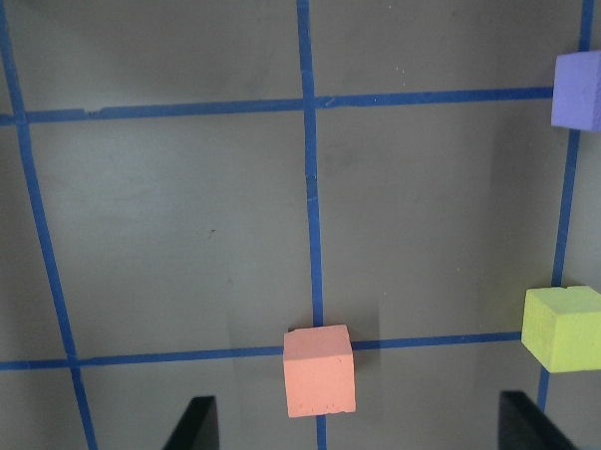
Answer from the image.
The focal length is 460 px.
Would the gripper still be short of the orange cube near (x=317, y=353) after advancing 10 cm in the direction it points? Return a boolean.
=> true
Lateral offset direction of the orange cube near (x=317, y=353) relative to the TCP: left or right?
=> left
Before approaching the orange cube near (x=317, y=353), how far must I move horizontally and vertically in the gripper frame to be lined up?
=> left by 1.6 cm, down by 7.2 cm
